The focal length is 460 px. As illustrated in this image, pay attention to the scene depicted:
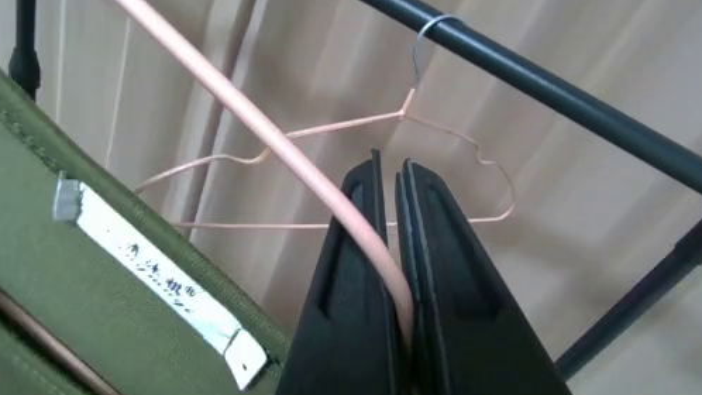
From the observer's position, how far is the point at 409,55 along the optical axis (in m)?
0.597

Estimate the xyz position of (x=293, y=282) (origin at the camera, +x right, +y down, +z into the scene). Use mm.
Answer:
(-107, 165, 892)

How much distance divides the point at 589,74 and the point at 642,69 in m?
0.054

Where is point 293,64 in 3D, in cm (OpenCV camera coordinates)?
(-7.8, -18.7, 65.2)

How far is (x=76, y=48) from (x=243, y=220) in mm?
396

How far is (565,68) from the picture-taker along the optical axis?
1.795 feet

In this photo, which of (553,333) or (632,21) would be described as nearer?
(632,21)

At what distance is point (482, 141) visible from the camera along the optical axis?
2.042ft

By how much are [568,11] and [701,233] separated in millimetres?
301

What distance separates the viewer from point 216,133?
2.519ft

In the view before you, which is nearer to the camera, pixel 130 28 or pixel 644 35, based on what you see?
pixel 644 35

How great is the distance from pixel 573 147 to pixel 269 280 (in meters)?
0.585

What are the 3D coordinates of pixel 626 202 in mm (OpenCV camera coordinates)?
(366, 7, 600)

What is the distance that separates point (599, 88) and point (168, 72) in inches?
24.72

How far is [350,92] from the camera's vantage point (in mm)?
647

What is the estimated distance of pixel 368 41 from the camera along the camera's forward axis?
1.975 feet

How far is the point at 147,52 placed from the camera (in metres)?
0.740

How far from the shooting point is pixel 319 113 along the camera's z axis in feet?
2.230

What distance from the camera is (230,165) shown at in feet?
2.642

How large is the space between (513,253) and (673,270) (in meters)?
0.351

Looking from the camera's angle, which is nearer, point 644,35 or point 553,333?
point 644,35
